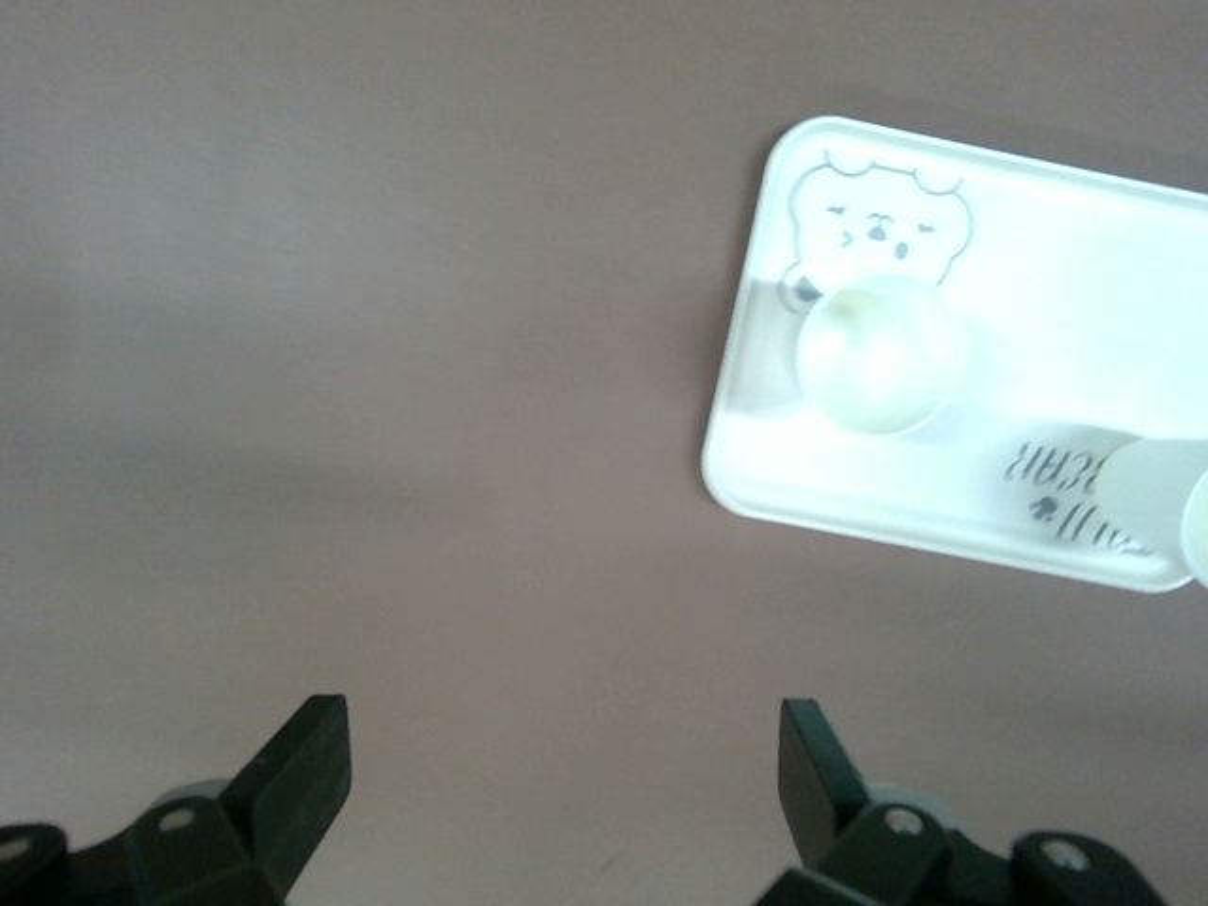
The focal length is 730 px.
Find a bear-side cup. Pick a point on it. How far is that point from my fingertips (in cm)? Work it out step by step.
Where the fingertips would meet: pixel (564, 737), depth ≈ 16.4 cm
Bear-side cup: pixel (880, 352), depth ≈ 40.8 cm
Forward = object depth − fingertip depth = 40.8 − 16.4 = 24.4 cm
Right of the fingertips ≈ 16.1 cm
Down from the fingertips ≈ -12.3 cm
Distance = √(forward² + right² + down²) = √(24.4² + 16.1² + (-12.3)²) = 31.7 cm
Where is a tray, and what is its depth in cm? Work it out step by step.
Position in the image: (1057, 248)
Edge pixels: (939, 551), (1014, 158)
Size in pixels = √((1014 − 939)² + (551 − 158)²) = 400 px
Actual size ≈ 22.1 cm
Depth = focal length × actual size ÷ size in pixels = 730 × 22.1 ÷ 400 = 40.3 cm
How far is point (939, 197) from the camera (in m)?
0.394
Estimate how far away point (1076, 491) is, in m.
0.430
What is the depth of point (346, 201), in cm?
40.2
